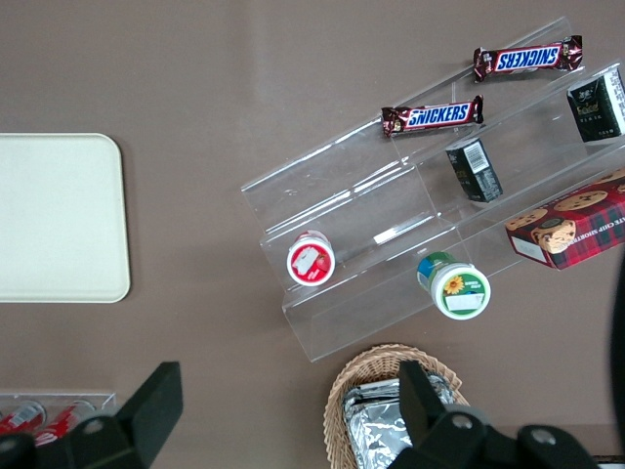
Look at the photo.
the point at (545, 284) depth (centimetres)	58.6
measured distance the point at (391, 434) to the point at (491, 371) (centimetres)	19.9
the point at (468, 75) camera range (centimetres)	54.1
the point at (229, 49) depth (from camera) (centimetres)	54.2
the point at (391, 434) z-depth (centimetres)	53.6
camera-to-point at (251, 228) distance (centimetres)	58.0
